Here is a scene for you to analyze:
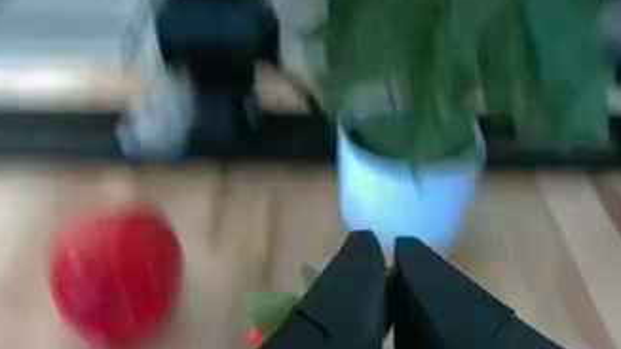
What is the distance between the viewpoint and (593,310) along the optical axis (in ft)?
1.29

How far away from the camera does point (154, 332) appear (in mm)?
381

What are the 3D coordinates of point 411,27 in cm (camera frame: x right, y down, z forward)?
(5.0, -7.3, 30.1)

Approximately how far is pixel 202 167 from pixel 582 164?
1.057 ft

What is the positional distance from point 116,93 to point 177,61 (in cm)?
18.5

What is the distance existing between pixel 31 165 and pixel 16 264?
11.6 centimetres

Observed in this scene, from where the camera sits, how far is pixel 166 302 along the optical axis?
35.9 cm

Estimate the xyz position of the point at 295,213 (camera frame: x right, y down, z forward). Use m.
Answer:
(-0.011, 0.029, 0.471)

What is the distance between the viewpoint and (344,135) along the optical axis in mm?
409

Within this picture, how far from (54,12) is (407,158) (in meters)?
2.91

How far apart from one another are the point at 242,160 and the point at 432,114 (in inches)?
9.65

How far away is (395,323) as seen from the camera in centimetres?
9.1

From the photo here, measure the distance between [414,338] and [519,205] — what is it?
1.393 ft

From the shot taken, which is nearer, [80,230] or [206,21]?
[80,230]

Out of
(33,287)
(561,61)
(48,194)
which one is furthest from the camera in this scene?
(48,194)

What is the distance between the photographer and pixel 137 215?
0.37m

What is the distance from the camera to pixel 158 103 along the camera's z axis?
55.5 centimetres

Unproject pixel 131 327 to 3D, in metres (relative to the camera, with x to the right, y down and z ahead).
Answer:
(-0.100, 0.085, 0.350)

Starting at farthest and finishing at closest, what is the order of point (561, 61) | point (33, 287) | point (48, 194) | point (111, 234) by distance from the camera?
point (48, 194) > point (33, 287) > point (111, 234) > point (561, 61)

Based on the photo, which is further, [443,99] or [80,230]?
[80,230]

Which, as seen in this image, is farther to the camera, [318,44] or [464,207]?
[464,207]

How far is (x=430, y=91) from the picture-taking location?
0.996 ft

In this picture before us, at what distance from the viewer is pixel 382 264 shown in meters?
0.09
